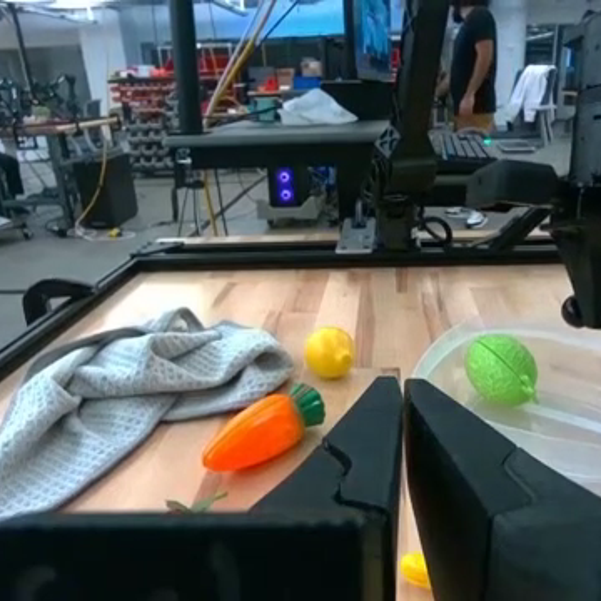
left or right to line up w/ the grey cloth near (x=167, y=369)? left
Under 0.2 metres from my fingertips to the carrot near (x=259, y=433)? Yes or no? No
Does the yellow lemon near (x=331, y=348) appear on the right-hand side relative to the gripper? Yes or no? No
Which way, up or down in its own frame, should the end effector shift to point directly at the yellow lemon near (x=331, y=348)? down
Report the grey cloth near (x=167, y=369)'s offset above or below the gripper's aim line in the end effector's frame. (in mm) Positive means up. -137
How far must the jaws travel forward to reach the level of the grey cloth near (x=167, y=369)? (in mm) 286
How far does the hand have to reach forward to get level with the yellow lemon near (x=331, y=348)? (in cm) 32.0
